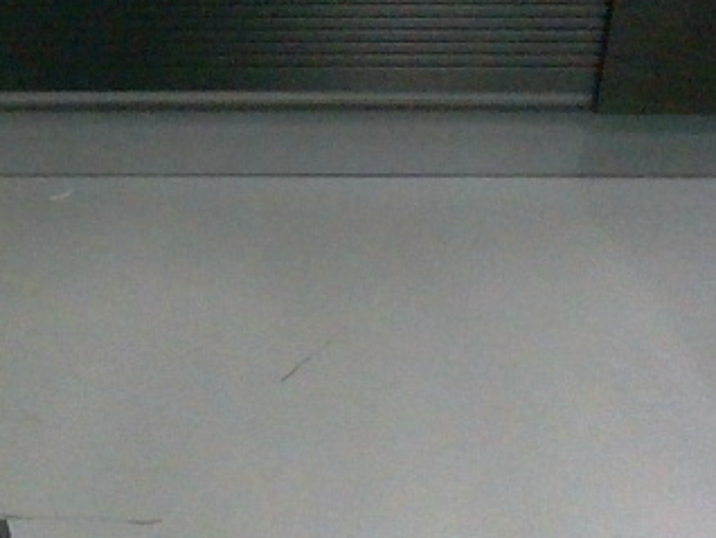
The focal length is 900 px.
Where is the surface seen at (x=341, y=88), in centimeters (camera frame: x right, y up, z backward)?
(-3.3, 32.2, -167.8)

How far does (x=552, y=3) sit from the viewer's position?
162.9cm

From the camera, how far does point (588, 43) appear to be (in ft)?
5.43

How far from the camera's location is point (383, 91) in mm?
1682

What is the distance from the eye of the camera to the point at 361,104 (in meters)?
1.70

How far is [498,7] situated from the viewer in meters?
1.63

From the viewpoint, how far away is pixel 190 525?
3.008ft

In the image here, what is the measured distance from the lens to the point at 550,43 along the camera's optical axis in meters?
1.66

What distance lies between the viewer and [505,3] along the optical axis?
1628 millimetres

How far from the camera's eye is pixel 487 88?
5.530 ft
